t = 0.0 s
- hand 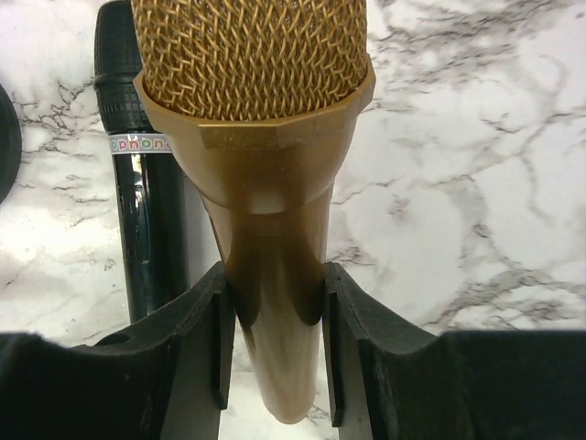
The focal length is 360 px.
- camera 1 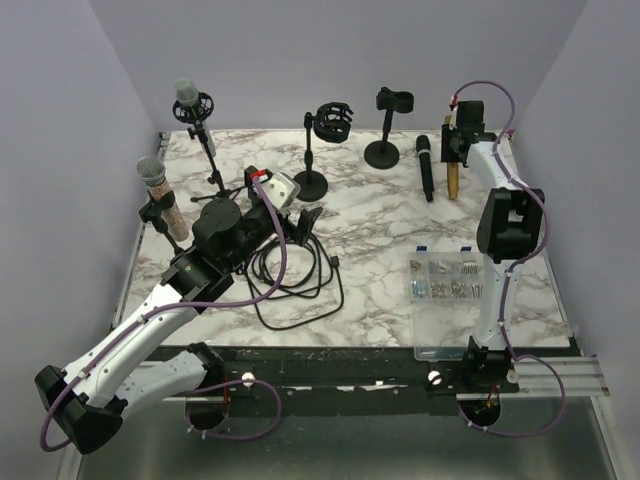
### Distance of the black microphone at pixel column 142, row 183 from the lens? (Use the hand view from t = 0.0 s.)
About 0.177 meters from the camera.

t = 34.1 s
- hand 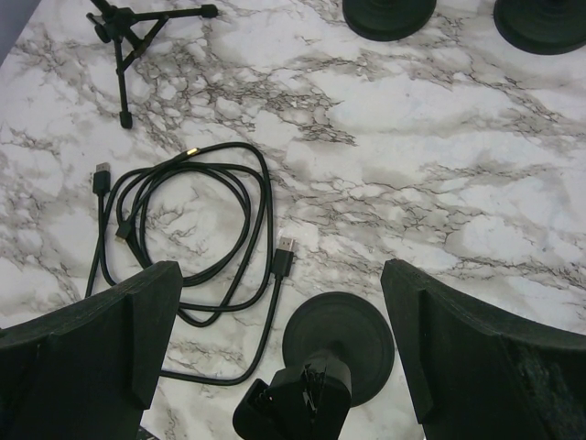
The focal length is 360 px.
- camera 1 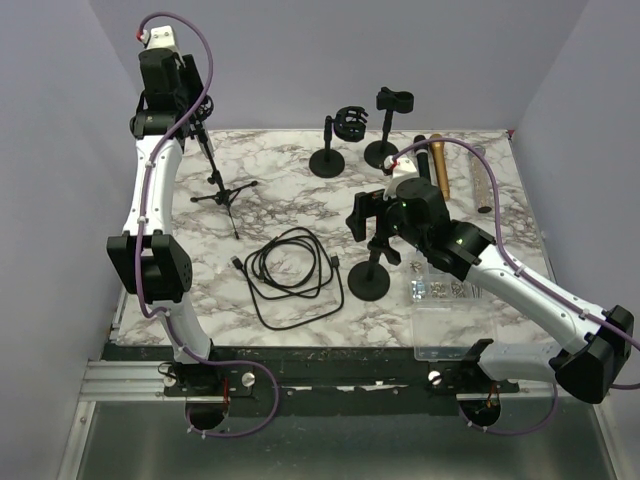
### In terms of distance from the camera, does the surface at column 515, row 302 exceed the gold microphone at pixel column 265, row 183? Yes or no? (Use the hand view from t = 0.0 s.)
Yes

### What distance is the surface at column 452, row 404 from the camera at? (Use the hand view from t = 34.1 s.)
Around 0.087 meters.

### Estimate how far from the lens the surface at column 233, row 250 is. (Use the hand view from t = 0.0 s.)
It's about 0.105 meters away.

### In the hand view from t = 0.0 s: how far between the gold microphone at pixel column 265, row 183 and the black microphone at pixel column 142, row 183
Looks like 0.117 meters.

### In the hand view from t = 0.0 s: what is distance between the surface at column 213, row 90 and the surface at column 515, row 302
About 0.262 meters, straight-line.

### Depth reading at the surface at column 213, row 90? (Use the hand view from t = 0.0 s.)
I'd say 0.073 meters.

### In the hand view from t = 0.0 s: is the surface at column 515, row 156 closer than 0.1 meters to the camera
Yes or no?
No

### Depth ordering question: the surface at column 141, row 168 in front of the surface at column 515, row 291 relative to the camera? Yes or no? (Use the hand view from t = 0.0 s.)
Yes

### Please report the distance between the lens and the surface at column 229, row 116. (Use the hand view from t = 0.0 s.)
The depth is 0.075 meters.

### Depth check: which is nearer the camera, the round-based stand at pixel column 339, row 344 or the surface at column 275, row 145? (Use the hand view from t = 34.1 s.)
Should be the round-based stand at pixel column 339, row 344.

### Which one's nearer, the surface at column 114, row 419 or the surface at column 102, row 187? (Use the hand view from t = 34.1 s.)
The surface at column 114, row 419 is closer.

